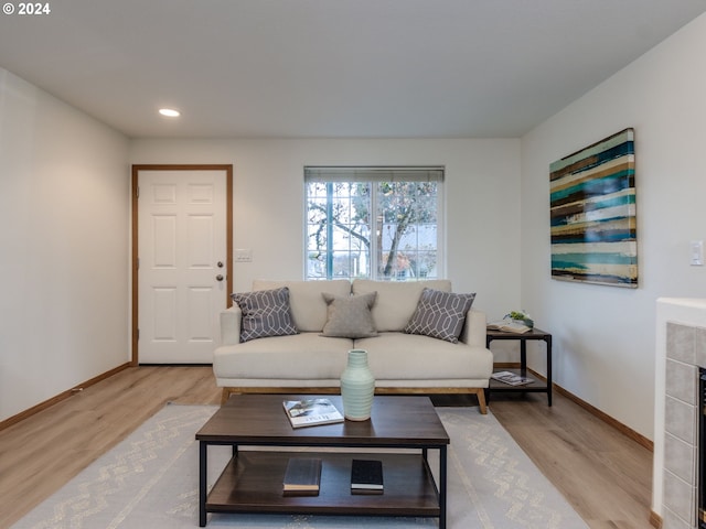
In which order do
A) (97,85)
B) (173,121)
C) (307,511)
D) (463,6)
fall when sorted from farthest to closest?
(173,121), (97,85), (463,6), (307,511)

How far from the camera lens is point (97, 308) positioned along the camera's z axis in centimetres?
357

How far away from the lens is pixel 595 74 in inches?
104

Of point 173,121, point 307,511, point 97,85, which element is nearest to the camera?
point 307,511

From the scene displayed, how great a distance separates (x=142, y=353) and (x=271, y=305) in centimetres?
183

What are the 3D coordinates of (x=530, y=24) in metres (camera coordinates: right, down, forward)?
(0.89, -1.21, 2.07)

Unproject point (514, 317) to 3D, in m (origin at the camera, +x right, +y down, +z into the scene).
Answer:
(1.30, 0.43, 3.30)

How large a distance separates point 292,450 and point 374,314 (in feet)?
4.47

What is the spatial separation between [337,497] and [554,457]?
1.30m

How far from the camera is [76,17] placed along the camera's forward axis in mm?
2016

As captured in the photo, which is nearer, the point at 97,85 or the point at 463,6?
the point at 463,6

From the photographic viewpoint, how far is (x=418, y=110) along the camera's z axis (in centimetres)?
328

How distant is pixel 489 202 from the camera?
4094 millimetres

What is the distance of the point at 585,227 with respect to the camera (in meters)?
2.88

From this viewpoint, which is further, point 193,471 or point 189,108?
point 189,108

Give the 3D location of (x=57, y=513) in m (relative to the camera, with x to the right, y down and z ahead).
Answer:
(-1.22, 1.03, 1.70)

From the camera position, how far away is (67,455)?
2.21 meters

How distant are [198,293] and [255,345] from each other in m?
1.50

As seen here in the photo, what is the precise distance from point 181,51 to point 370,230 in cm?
232

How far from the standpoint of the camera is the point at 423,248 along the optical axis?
4164 mm

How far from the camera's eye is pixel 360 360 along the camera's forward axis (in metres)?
1.78

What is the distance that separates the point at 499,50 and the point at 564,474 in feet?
7.51

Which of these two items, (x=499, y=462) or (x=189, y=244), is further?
(x=189, y=244)
